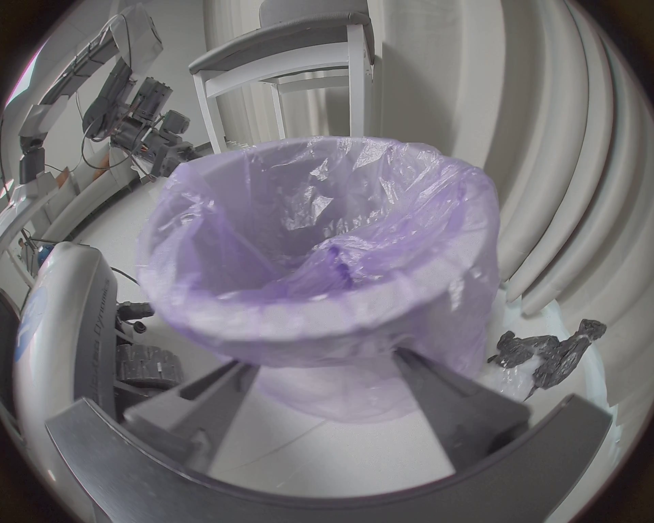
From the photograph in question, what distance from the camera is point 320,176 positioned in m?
0.201

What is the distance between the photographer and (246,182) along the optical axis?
6.92 inches

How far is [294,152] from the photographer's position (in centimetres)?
18.7

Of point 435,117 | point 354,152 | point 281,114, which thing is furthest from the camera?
point 281,114

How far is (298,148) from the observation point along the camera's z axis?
0.185m

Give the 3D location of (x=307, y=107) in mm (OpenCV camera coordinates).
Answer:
(-81, -672, 619)

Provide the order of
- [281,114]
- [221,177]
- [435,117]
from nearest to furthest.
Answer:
[221,177]
[435,117]
[281,114]

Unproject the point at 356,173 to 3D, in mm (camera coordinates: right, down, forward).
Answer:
(35, -102, 189)

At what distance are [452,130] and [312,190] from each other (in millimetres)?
339

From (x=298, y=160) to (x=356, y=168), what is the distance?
0.070 m

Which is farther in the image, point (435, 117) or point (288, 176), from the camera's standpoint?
point (435, 117)

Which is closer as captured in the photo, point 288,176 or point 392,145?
point 392,145

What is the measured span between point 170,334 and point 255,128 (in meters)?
1.307

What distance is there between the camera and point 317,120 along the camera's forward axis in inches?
24.45

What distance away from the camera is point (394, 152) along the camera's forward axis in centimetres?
15.2

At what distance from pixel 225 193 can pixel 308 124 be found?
758mm

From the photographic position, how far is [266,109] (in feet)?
2.484

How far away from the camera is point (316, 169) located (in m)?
0.198

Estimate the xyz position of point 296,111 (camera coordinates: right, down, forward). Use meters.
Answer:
(-0.132, -0.672, 0.637)

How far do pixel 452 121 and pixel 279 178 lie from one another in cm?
37.5

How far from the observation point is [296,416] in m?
0.182

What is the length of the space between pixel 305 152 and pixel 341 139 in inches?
1.78

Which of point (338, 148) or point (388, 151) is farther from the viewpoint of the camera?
point (338, 148)
